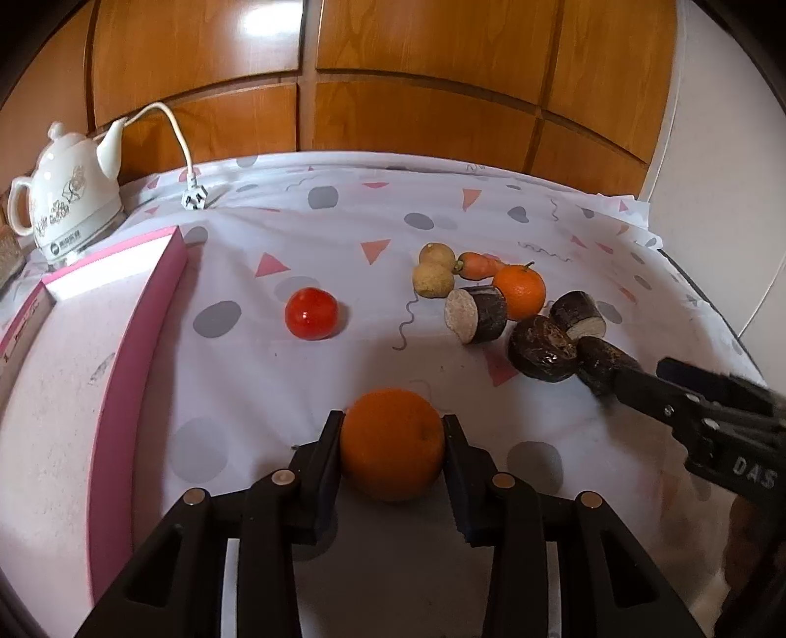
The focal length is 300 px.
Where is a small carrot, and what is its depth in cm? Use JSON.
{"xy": [473, 266], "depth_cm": 20.7}
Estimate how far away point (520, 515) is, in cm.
6.1
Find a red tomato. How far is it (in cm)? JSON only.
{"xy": [312, 308], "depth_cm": 14.4}
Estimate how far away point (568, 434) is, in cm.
12.9
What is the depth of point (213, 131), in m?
0.30
